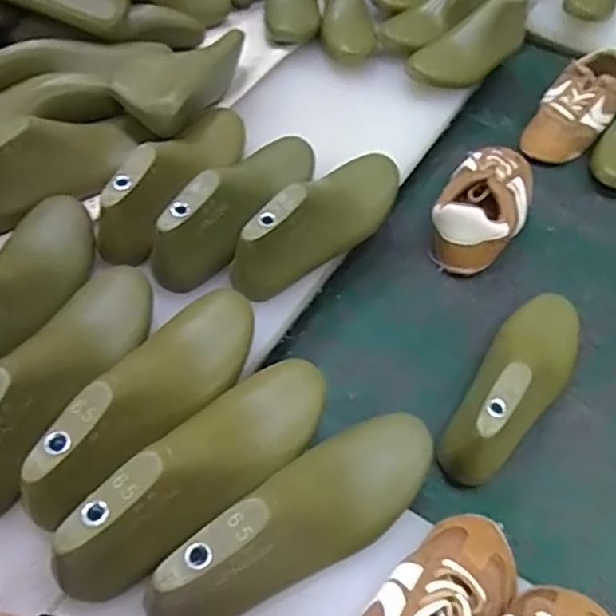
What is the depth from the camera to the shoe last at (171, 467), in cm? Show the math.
Edges: (56, 581), (319, 374)
Real size across the line of sight ≈ 23.7 cm
Apparent size = √((319 − 56)² + (581 − 374)²) = 335 px
Focal length ≈ 640 px
Depth = focal length × real size ÷ apparent size = 640 × 23.7 ÷ 335 = 45.3 cm
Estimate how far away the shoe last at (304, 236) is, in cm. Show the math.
Edges: (229, 273), (398, 169)
Real size across the line of sight ≈ 19.6 cm
Apparent size = √((398 − 229)² + (273 − 169)²) = 198 px
Depth = focal length × real size ÷ apparent size = 640 × 19.6 ÷ 198 = 63.4 cm
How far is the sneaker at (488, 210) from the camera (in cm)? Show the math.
Edges: (515, 151), (444, 270)
Real size across the line of sight ≈ 16.4 cm
Apparent size = √((515 − 444)² + (270 − 151)²) = 139 px
Depth = focal length × real size ÷ apparent size = 640 × 16.4 ÷ 139 = 75.5 cm
